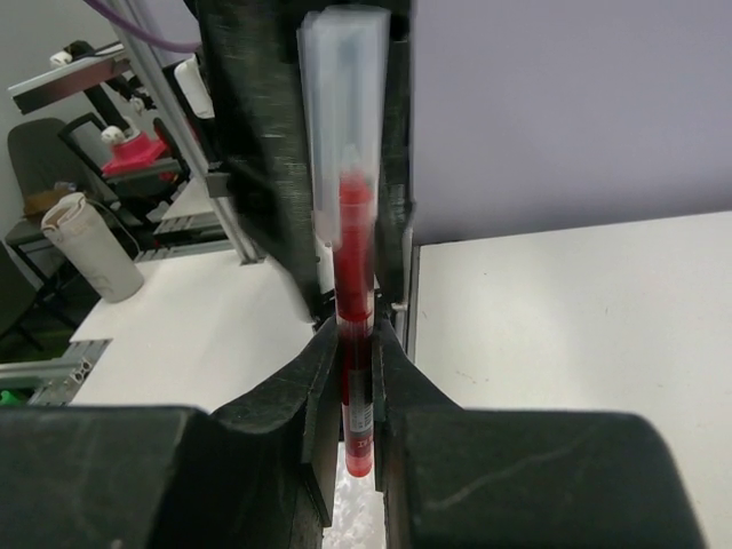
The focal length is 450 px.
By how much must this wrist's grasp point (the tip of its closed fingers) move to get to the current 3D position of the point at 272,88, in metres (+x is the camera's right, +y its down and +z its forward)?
(-0.023, -0.071, -0.023)

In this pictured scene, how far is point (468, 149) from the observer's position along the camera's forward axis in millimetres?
677

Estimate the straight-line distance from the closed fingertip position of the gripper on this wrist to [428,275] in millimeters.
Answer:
557

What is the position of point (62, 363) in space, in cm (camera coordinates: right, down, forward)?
(-50.2, 14.7, 71.0)

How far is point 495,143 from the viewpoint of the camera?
0.666 metres

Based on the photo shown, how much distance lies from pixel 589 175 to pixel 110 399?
794mm

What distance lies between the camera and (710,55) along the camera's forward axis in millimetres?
561

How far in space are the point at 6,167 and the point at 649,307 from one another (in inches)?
111.11

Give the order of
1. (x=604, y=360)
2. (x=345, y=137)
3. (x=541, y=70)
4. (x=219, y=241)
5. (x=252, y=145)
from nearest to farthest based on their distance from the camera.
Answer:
(x=345, y=137) → (x=252, y=145) → (x=604, y=360) → (x=541, y=70) → (x=219, y=241)

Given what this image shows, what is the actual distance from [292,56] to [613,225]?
2.223 ft

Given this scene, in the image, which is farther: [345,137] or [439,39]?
[439,39]

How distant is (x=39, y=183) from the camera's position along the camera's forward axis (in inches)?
90.01

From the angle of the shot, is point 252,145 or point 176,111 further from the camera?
point 176,111

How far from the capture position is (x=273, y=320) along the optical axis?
70.0 cm

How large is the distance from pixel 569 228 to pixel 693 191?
7.31 inches

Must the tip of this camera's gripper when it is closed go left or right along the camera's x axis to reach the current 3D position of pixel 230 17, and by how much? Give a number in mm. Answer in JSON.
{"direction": "left", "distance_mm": 35}

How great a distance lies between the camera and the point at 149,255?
0.949 m

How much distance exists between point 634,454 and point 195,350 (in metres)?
0.732

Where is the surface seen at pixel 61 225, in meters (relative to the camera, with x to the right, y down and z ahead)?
(-0.512, -0.074, 0.722)

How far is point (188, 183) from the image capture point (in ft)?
3.861

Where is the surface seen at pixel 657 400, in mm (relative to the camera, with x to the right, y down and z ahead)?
(296, 137, 468)

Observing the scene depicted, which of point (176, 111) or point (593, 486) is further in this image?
point (176, 111)

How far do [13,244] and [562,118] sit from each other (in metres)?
2.590

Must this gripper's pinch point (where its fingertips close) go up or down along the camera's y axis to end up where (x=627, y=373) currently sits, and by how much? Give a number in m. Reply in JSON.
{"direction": "down", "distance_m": 0.096}

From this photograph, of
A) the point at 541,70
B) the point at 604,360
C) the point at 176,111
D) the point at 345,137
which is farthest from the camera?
the point at 176,111

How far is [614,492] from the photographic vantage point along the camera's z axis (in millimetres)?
30

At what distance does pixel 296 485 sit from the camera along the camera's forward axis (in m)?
0.055
